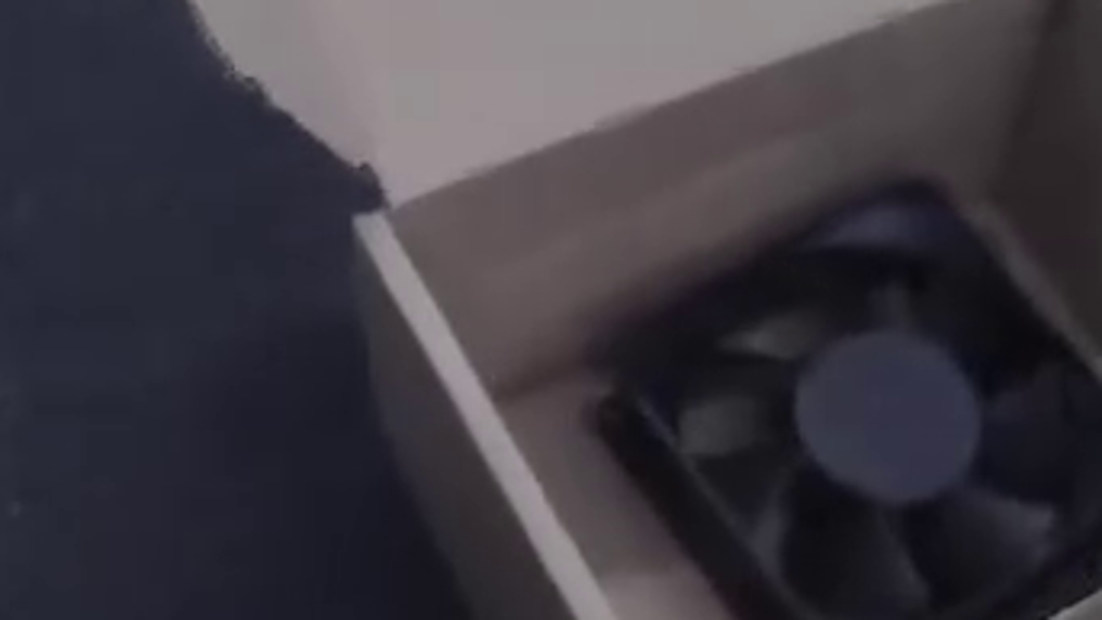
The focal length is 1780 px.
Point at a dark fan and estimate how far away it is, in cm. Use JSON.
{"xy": [856, 422], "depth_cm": 35.0}
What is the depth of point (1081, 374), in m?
0.36
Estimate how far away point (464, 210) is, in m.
0.34
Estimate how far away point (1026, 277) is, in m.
0.43
